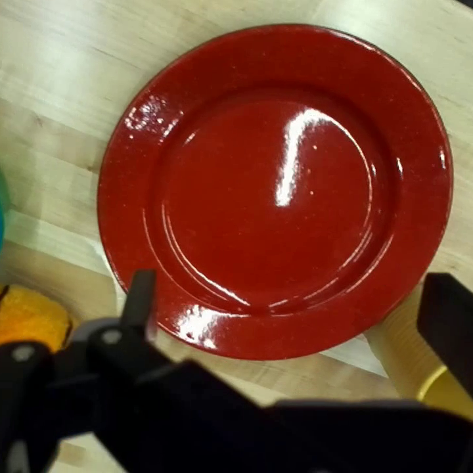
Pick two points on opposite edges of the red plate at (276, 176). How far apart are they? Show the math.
Actual span ≈ 25.4 cm
Opposite edges: (165, 69), (387, 311)
Span in the image = √((387 − 165)² + (311 − 69)²) = 328 px
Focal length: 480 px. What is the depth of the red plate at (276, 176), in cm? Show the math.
Distance from the camera = focal length × actual span ÷ span in the image = 480 × 25.4 ÷ 328 = 37.2 cm
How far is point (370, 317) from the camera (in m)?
0.39
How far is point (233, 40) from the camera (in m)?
0.32
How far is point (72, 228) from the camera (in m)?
0.38
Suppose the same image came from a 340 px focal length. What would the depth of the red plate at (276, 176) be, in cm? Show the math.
Distance from the camera = focal length × actual span ÷ span in the image = 340 × 25.4 ÷ 328 = 26.3 cm
